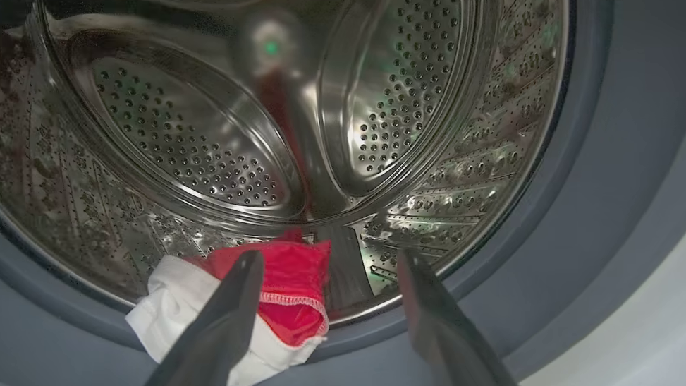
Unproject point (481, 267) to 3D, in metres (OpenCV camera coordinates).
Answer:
(0.080, 0.043, 0.196)

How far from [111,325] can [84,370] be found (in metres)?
0.030

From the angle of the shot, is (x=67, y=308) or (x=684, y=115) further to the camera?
(x=67, y=308)

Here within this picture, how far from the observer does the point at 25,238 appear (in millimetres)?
199

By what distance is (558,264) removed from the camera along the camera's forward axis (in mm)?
155

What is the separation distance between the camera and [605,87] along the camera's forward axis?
135 mm

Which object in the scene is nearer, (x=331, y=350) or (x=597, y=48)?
(x=597, y=48)

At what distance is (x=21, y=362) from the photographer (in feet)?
0.502

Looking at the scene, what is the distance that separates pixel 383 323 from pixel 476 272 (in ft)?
0.228

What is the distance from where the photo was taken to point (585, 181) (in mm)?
147

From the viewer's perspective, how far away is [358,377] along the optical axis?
203 mm

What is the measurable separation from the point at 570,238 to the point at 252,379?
0.191 m

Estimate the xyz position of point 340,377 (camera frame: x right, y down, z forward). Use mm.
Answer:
(-1, 117, 206)

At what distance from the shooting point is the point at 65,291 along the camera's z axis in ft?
0.645

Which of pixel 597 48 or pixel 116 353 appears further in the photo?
pixel 116 353

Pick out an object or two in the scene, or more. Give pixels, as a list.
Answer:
- steel drum (195, 133)

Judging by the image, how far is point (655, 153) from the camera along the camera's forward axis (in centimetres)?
12.0
